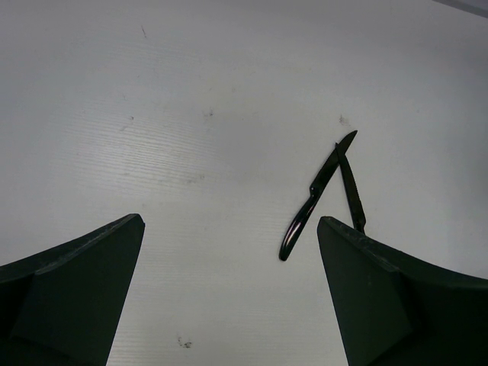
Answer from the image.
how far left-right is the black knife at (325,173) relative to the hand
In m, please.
right: 0.119 metres
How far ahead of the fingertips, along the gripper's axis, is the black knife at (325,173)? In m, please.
0.189 metres
